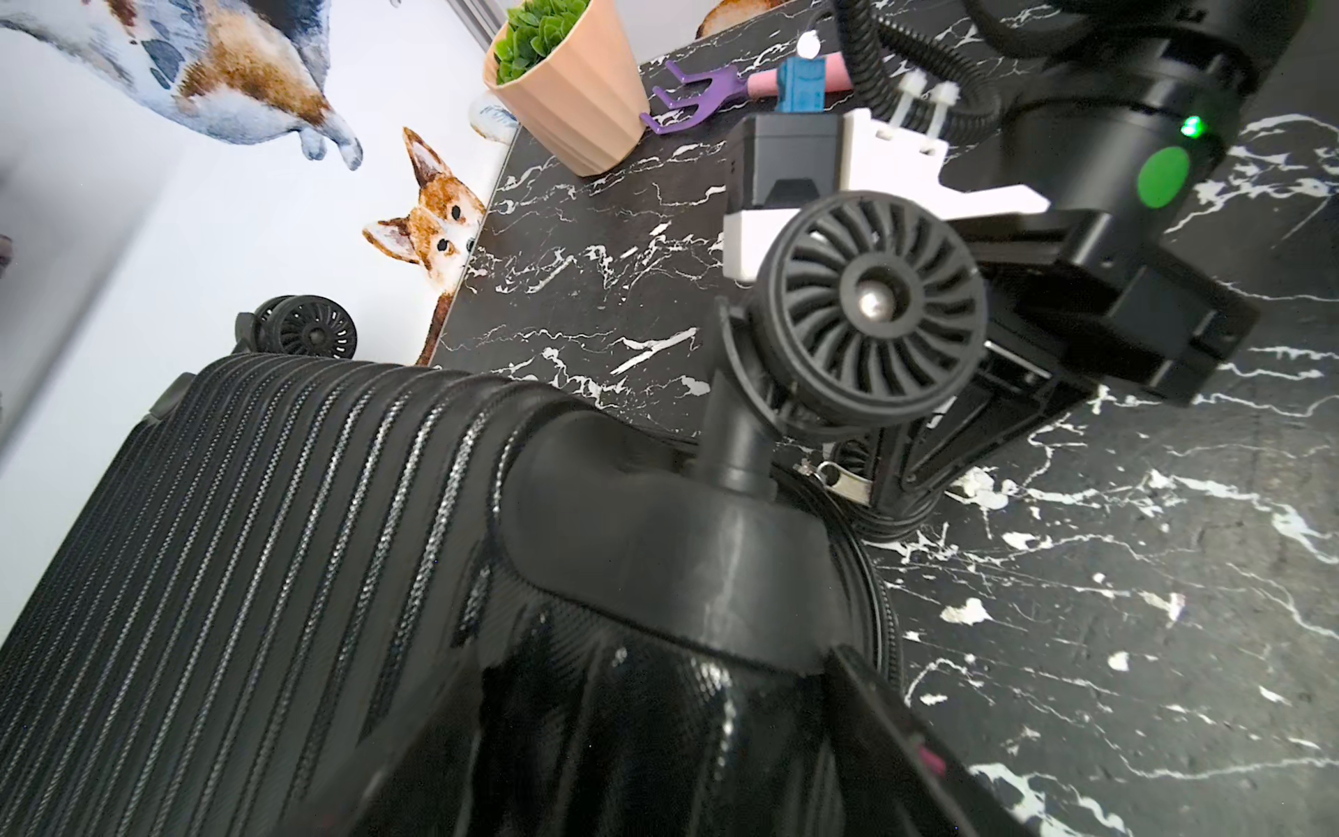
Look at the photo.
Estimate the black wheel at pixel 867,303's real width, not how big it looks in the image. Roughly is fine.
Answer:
Maybe 5 cm.
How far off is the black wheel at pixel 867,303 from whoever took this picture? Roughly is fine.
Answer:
Maybe 10 cm.
